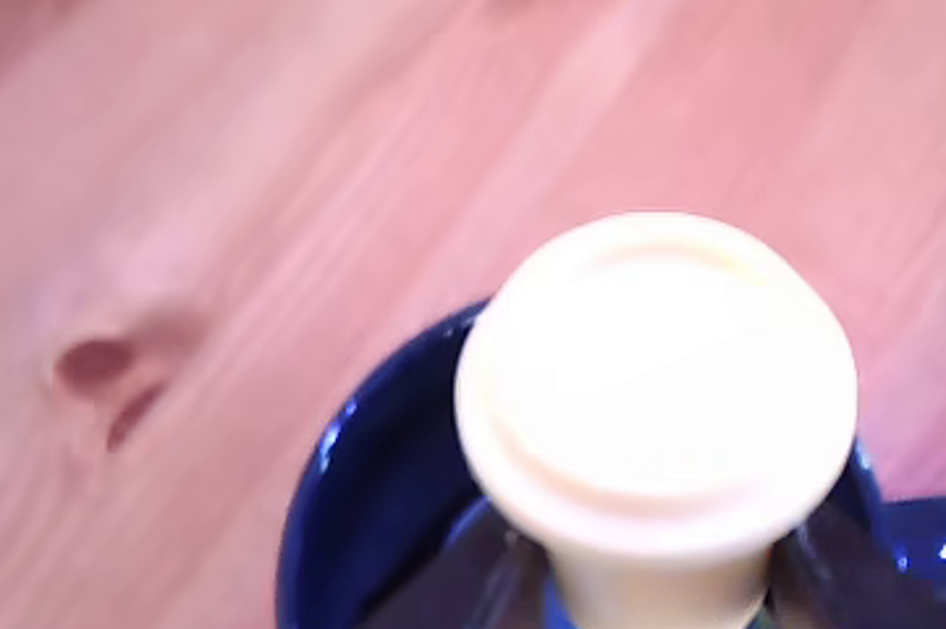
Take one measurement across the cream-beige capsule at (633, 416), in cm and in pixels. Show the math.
True span ~ 3.4 cm
Opposite edges: (477, 320), (800, 519)
Span in the image = sqrt((800 - 477)**2 + (519 - 320)**2) = 379 px
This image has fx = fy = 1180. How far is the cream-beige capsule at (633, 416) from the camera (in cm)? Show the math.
Distance = focal length * true span / span in the image = 1180 * 3.4 / 379 = 10.6 cm
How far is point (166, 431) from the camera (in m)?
0.264
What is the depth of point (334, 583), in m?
0.166
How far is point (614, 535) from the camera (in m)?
0.099
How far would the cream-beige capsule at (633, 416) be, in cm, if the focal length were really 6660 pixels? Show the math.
Distance = focal length * true span / span in the image = 6660 * 3.4 / 379 = 59.7 cm
